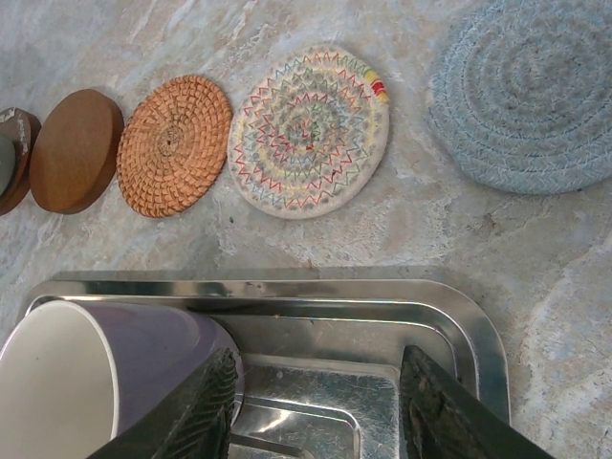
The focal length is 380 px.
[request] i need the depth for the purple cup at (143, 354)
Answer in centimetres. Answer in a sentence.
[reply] From the lens, the purple cup at (143, 354) is about 15.1 cm away.
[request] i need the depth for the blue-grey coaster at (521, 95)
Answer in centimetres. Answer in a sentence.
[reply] From the lens, the blue-grey coaster at (521, 95) is about 17.1 cm away.
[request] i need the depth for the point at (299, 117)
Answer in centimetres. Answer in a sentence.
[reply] From the lens, the point at (299, 117) is about 22.2 cm away.
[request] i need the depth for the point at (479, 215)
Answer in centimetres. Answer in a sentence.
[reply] From the lens, the point at (479, 215) is about 17.4 cm away.
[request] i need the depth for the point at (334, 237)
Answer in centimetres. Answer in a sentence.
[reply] From the lens, the point at (334, 237) is about 20.4 cm away.
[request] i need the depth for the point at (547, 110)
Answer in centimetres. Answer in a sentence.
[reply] From the lens, the point at (547, 110) is about 16.5 cm away.
